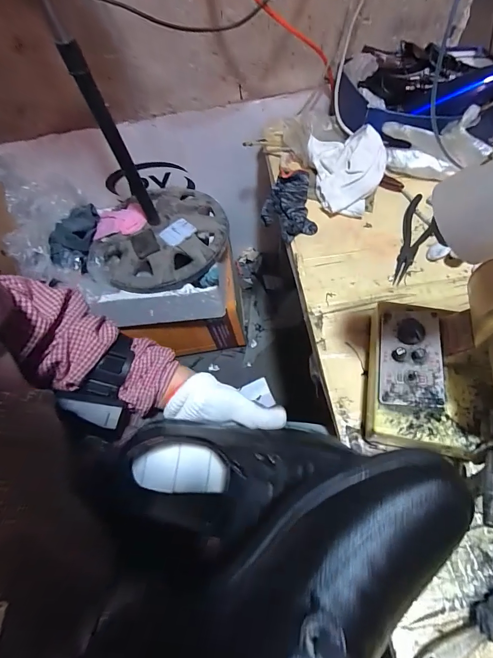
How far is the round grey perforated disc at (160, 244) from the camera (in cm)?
78.4
